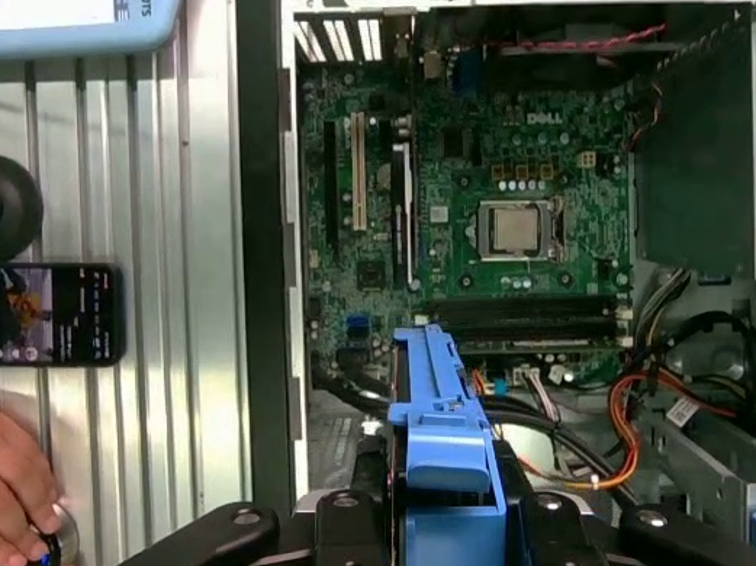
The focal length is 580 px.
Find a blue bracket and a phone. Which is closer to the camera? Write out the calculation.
Blue bracket: pixel (454, 536), depth: about 11.3 cm
Phone: pixel (32, 315), depth: about 43.5 cm
Depths: 11.3 < 43.5
Answer: blue bracket
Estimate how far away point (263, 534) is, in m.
0.097
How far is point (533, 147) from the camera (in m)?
0.430
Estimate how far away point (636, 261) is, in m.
0.445
